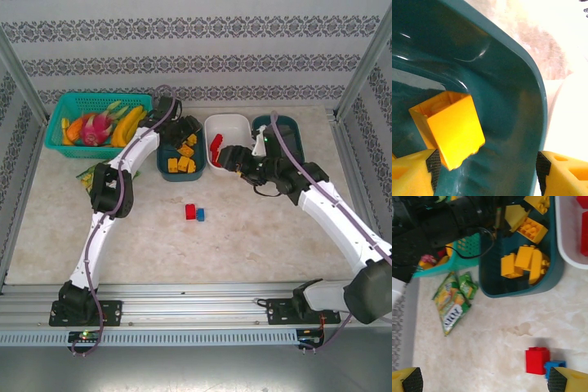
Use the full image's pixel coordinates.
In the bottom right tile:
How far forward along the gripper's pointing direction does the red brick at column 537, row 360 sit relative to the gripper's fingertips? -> About 16.1 centimeters.
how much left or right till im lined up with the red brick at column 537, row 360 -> 8.7 centimeters right.
